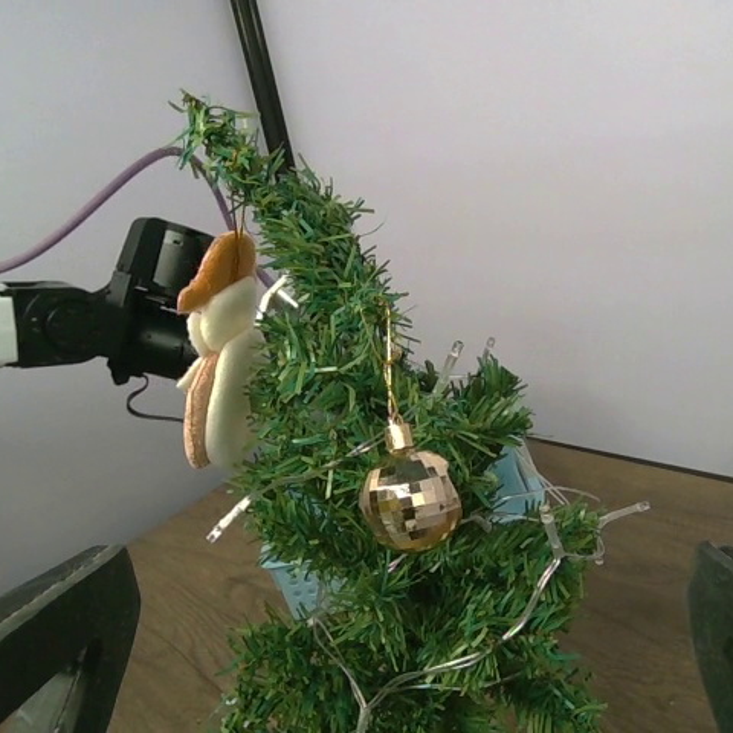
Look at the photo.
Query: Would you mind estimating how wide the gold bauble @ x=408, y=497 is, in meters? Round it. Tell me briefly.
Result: To grasp the gold bauble @ x=408, y=497, the gripper must open about 0.04 meters.
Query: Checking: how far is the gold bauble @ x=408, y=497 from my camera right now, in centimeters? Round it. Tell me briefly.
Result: The distance between the lens and the gold bauble @ x=408, y=497 is 21 centimeters.
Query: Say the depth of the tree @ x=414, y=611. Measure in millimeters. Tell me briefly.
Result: The tree @ x=414, y=611 lies at roughly 255 millimeters from the camera.
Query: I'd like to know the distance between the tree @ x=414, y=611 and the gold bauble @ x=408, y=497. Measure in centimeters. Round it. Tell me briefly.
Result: Measured in 3D, the distance from the tree @ x=414, y=611 to the gold bauble @ x=408, y=497 is 8 centimeters.
